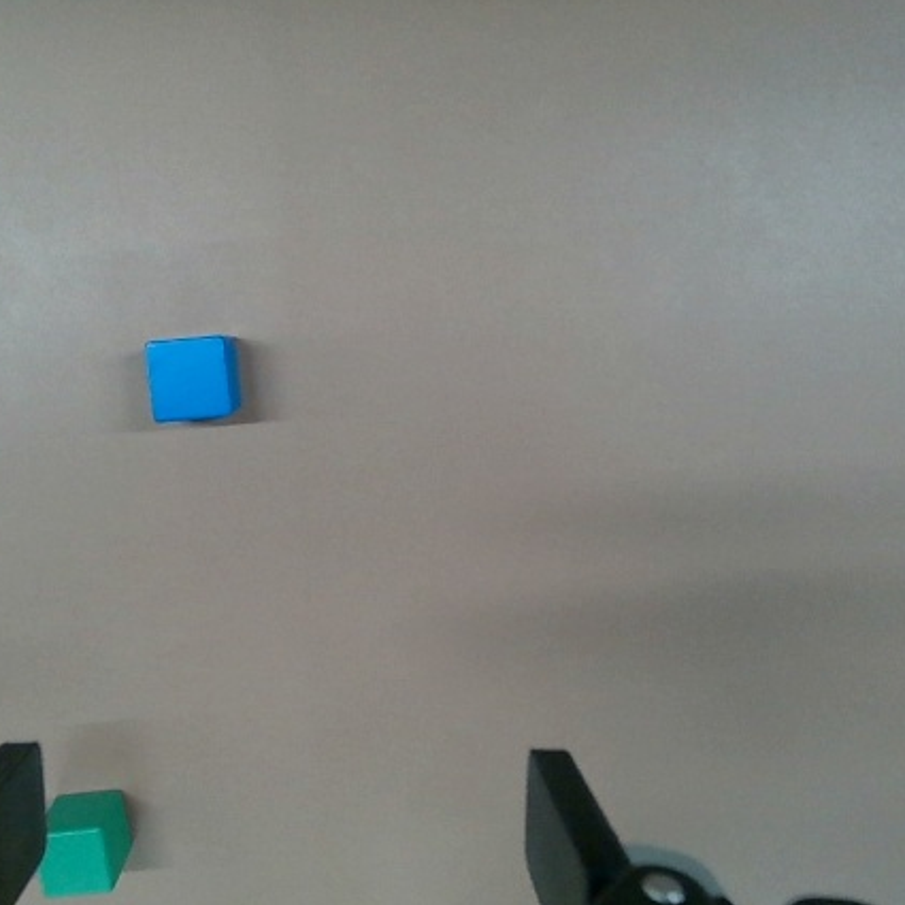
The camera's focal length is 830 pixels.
### To pick up the blue block near column 194, row 371, how wide is it across, in centimetres?
5.3 centimeters

